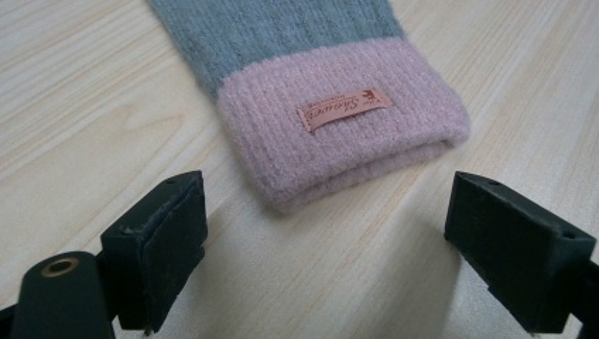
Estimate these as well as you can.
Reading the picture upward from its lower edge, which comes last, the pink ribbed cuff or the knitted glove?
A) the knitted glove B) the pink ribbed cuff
A) the knitted glove

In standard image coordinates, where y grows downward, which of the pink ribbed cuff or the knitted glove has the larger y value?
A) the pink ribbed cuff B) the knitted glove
A) the pink ribbed cuff

